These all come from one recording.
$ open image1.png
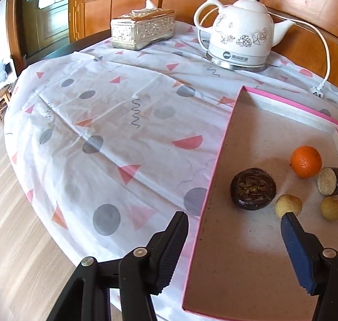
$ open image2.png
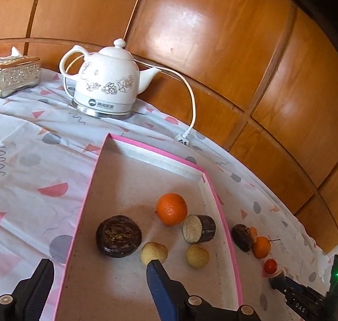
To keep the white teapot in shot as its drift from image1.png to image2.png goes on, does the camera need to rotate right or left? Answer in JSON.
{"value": "left"}
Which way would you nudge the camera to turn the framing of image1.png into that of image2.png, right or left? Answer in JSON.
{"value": "right"}
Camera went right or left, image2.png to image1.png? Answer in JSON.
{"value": "left"}
